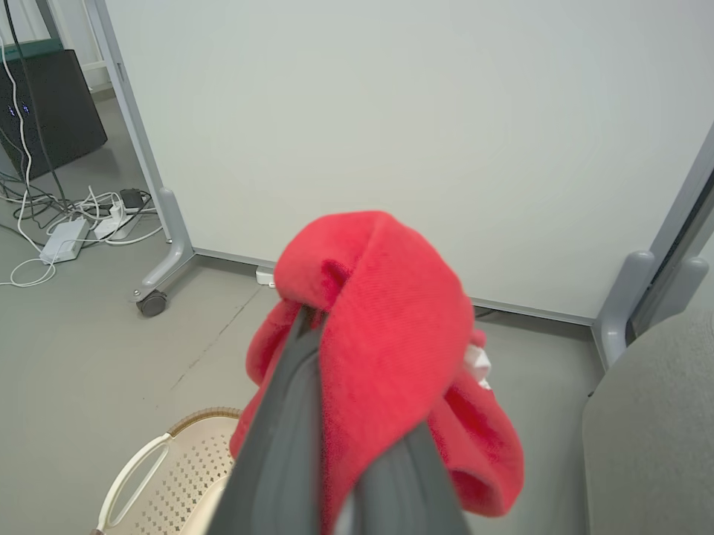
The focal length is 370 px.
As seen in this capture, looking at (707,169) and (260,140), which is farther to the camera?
(260,140)

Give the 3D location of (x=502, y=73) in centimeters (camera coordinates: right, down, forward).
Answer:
(20.6, -27.5, 51.1)

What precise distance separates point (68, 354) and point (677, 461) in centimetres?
99.9

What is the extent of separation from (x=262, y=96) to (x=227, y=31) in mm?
113

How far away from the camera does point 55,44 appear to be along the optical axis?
4.989ft

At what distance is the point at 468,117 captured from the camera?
55.8 cm

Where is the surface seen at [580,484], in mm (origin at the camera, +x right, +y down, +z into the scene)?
(337, 328, 545)

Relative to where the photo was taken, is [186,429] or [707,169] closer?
[186,429]

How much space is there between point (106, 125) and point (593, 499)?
275.8 cm

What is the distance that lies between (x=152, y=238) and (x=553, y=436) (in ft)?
3.821

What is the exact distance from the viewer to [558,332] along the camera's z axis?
2.576 feet

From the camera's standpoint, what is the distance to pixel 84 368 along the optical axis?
0.716 metres

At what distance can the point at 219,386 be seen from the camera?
0.681 metres

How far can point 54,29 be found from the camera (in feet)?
5.470

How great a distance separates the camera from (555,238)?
0.632m

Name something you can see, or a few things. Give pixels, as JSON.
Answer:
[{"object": "dark box", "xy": [33, 104]}]

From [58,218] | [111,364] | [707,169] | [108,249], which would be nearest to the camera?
[707,169]

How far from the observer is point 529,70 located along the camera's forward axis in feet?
1.640
